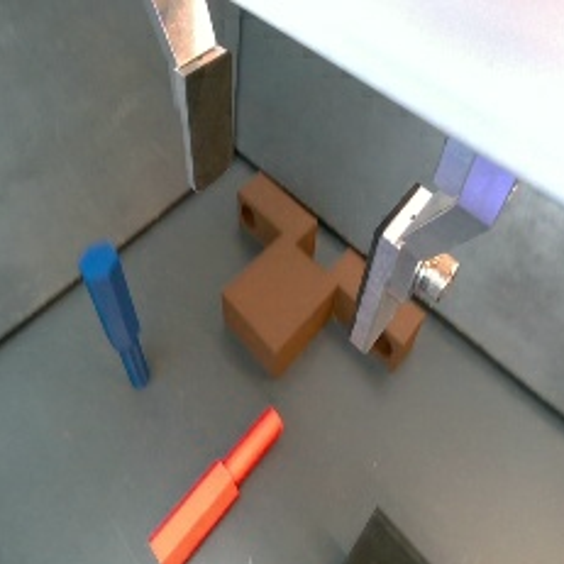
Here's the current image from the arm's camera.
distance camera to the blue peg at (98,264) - 21.4 centimeters
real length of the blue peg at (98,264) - 9.6 centimeters
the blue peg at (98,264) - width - 1.8 centimeters
